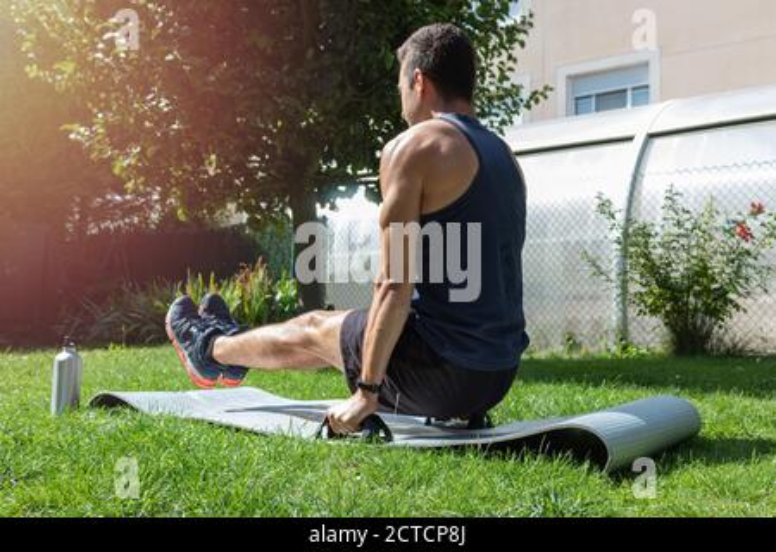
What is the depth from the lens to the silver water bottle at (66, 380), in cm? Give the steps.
Edges: (67, 338), (63, 413)
Physical size parallel to the image plane: about 32.1 cm
Size in the image = sqrt((67 - 63)^2 + (413 - 338)^2) = 75 px
Focal length: about 890 px
Distance = focal length * physical size / size in the image = 890 * 32.1 / 75 = 380.9 cm
